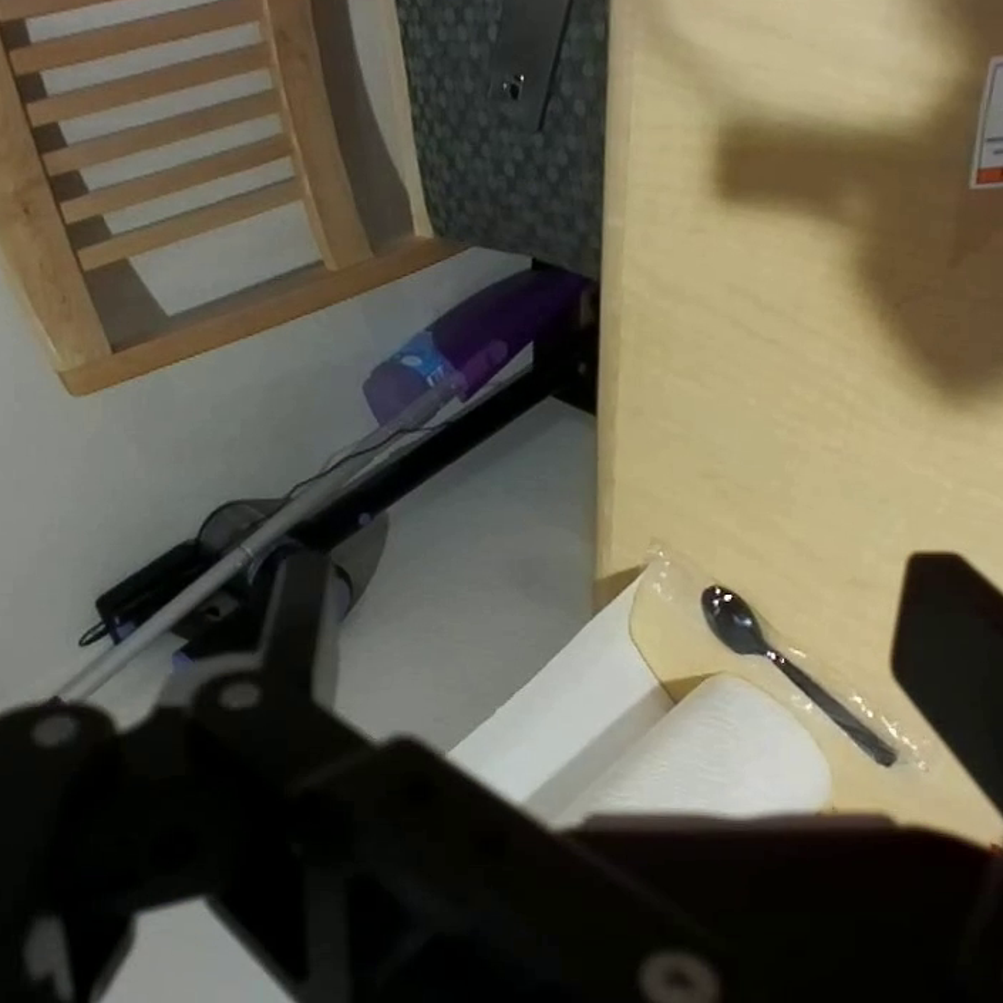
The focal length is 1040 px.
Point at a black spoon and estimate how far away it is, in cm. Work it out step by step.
Location: (723, 606)
Endpoints: (703, 592), (876, 763)
Apparent span = √((876 - 703)² + (763 - 592)²) = 243 px
Physical span ≈ 13.4 cm
Depth = focal length × physical span / apparent span = 1040 × 13.4 / 243 = 57.3 cm
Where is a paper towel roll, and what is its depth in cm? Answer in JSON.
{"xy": [729, 763], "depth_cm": 60.2}
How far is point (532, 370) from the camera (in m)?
1.488
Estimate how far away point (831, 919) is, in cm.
8.5
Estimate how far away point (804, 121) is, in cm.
45.4
